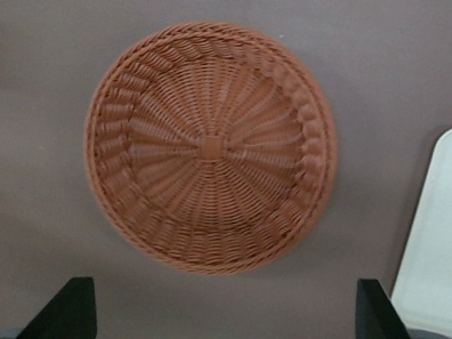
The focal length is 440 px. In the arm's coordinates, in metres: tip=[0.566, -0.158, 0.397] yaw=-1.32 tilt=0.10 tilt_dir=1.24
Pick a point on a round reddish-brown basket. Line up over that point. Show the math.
Round reddish-brown basket: pixel (211, 140)
Spot straight below the gripper: (277, 149)
Offset right in the image: about -0.081 m
Offset up in the image: about 0.010 m
Image right, in the arm's axes = (cos(yaw), sin(yaw)) = (cos(-1.32), sin(-1.32)) = (0.248, -0.969)
Image up, in the arm's axes = (-sin(yaw), cos(yaw)) = (0.969, 0.248)
Move = offset right * image right + offset up * image up = -0.081 * (0.248, -0.969) + 0.010 * (0.969, 0.248) = (-0.010, 0.081) m
New position = tip + move = (0.566, -0.158) + (-0.010, 0.081) = (0.556, -0.077) m
Length of the move = sqrt((-0.010)^2 + 0.081^2) = 0.082 m
Lined up before the move (within 0.02 m)? 0.082 >= 0.02, so no
